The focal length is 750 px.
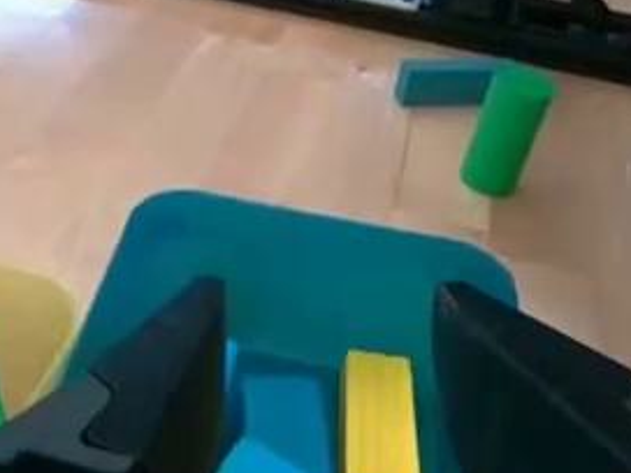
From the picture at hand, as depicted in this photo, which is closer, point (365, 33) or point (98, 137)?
point (98, 137)

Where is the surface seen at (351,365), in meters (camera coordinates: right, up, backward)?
(0.012, -0.046, -0.275)

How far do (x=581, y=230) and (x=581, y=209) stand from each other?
0.018m

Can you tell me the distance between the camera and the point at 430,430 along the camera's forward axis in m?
0.276

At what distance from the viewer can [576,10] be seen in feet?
1.722

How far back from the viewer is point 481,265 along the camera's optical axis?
0.839ft

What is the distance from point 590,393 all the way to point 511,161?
0.319 metres

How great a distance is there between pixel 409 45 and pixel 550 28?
9.8 centimetres

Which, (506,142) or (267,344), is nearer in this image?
(267,344)

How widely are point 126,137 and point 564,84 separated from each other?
28.5 centimetres

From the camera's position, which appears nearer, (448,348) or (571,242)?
(448,348)

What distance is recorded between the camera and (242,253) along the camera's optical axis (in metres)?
0.264

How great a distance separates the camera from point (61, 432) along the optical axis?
0.063 metres

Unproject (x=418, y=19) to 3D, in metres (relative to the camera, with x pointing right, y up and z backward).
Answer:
(0.068, 0.146, -0.505)

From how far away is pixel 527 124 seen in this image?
367 millimetres

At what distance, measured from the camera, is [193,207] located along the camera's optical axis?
25.5 cm

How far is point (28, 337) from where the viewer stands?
0.729 feet

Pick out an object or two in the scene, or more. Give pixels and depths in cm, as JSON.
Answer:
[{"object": "yellow bar", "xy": [379, 434], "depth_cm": 25.7}]
